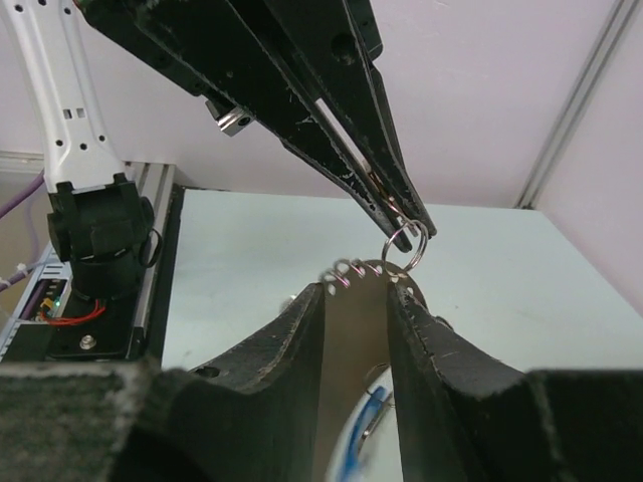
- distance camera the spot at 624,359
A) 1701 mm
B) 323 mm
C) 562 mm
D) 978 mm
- C
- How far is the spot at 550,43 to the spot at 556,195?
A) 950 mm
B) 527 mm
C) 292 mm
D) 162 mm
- C
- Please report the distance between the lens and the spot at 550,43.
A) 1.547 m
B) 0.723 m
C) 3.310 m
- B
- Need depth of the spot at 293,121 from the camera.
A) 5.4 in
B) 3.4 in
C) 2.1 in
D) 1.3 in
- A
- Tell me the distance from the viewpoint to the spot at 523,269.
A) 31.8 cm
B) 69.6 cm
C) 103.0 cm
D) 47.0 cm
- B
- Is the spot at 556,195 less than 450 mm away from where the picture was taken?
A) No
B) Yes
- A
